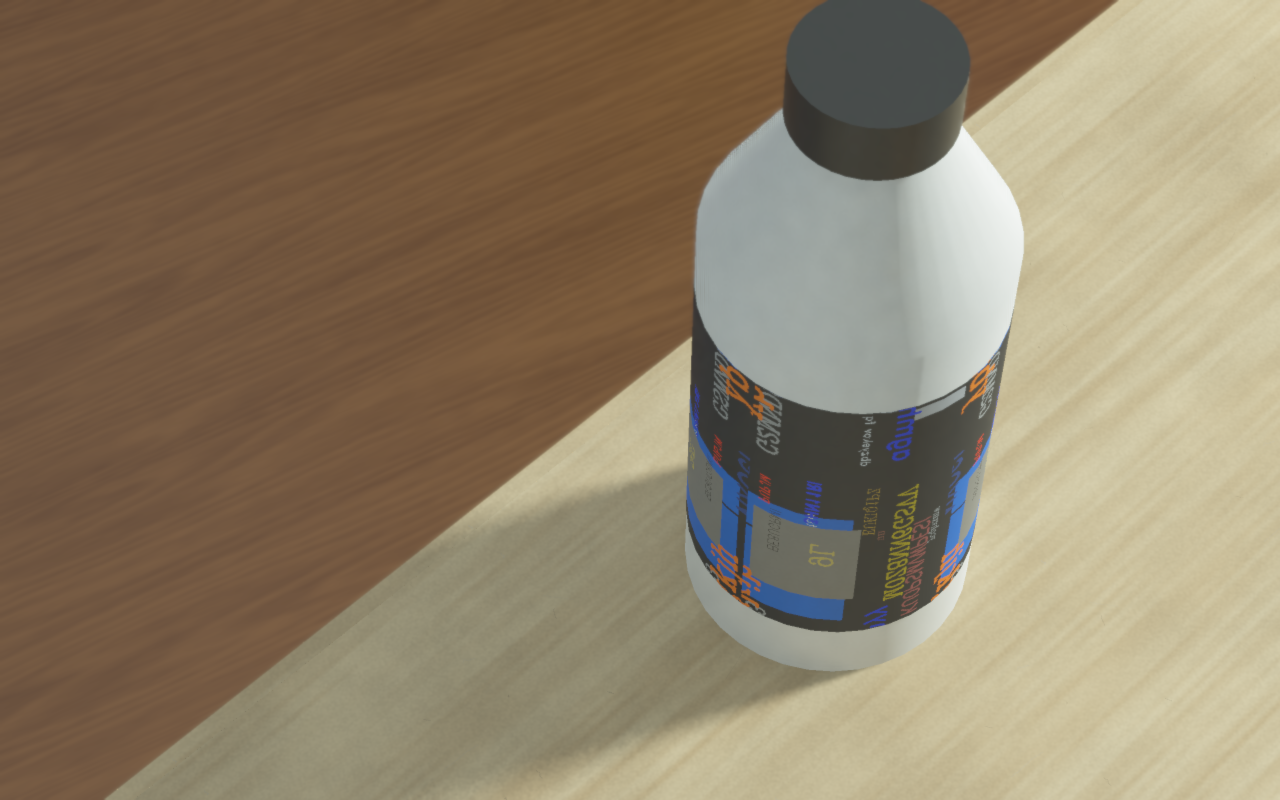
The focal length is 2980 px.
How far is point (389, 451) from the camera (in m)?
2.120
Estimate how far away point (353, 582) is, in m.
2.056
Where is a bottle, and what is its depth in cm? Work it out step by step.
Location: (848, 346)
Endpoints: (692, 326), (1007, 342)
Span in pixels = √((1007 − 692)² + (342 − 326)²) = 315 px
Actual span ≈ 5.6 cm
Depth = focal length × actual span ÷ span in pixels = 2980 × 5.6 ÷ 315 = 53.0 cm
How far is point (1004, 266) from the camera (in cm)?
51.1
